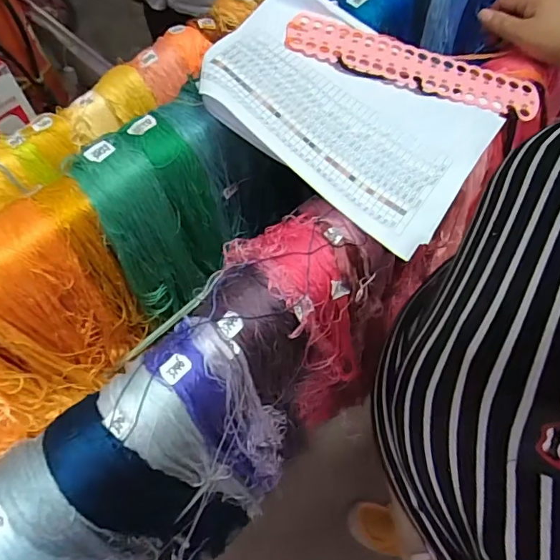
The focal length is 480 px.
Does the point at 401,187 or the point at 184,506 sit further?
the point at 184,506

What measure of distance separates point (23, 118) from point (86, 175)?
2.763ft

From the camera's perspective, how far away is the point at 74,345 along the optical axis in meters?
0.532

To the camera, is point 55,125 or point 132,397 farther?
point 55,125

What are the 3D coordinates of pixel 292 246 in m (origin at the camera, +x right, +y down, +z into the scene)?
(0.012, -0.033, 0.479)

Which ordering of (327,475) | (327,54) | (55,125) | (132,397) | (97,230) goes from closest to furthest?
1. (132,397)
2. (97,230)
3. (327,54)
4. (55,125)
5. (327,475)

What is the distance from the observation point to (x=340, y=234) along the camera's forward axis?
0.490 m

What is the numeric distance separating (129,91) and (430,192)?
0.429 m

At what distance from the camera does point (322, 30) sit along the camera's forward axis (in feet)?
1.836

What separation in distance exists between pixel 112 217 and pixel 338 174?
0.232 meters

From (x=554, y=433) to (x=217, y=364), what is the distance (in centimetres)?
29.1

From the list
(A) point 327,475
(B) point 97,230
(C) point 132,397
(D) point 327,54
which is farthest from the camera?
(A) point 327,475

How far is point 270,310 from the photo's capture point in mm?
458

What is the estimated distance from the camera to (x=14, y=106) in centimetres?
110.1

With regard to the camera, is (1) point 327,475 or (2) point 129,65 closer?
(2) point 129,65

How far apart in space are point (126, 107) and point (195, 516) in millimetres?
547

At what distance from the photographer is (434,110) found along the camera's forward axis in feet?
1.807

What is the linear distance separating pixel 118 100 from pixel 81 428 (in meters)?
0.453

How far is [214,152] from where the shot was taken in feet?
1.730

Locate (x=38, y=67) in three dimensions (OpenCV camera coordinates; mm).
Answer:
(-734, -647, 1451)

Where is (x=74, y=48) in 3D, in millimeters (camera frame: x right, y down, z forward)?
(-625, -704, 1448)

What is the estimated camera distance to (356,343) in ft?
2.434

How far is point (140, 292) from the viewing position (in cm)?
57.0
